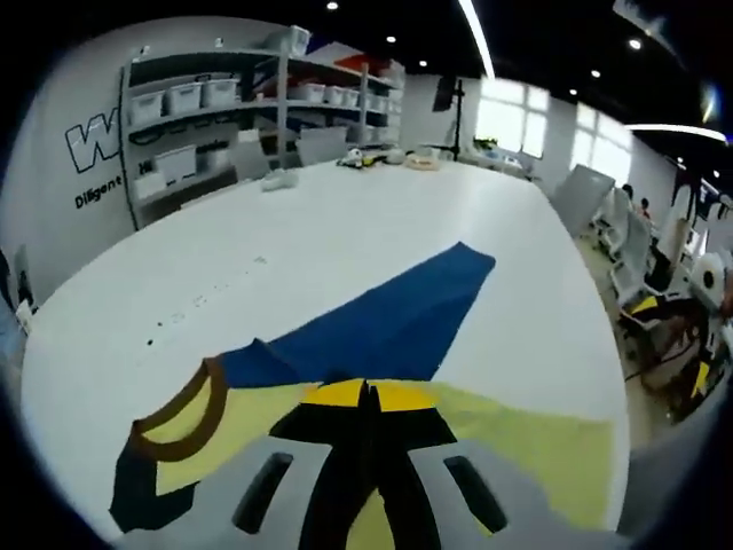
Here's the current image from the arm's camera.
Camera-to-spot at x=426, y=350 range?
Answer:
around 24.1 cm
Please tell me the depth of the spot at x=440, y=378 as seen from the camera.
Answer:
around 21.3 cm
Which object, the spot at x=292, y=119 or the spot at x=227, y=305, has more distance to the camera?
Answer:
the spot at x=292, y=119
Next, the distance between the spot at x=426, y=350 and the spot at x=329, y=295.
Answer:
around 14.4 cm
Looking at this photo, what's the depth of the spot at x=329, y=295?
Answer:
around 31.4 cm
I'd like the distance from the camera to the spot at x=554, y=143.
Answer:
around 373.6 cm
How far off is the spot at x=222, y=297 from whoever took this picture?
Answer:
around 29.7 cm
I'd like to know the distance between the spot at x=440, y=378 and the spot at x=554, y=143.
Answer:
around 621.7 cm
